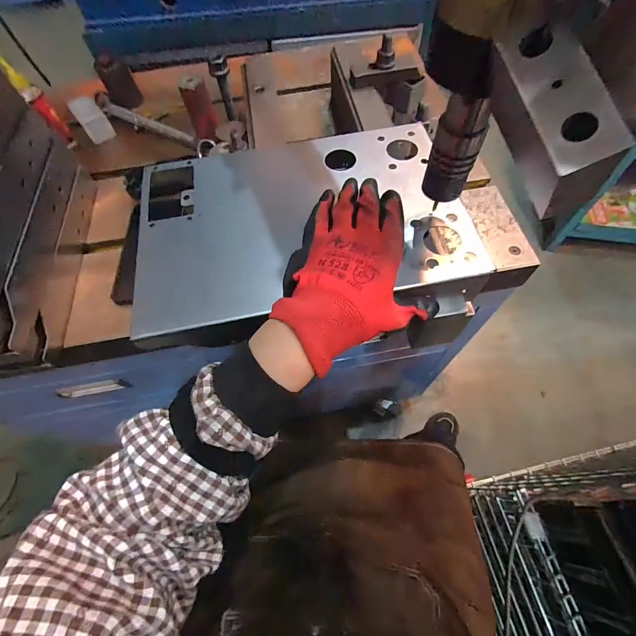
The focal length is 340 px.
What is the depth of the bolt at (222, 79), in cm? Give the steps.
Endpoints: (215, 56), (232, 121)
True size ≈ 9.4 cm
Size in the image = √((232 - 215)² + (121 - 56)²) = 67 px
Depth = focal length × true size / size in the image = 340 × 9.4 / 67 = 47.7 cm
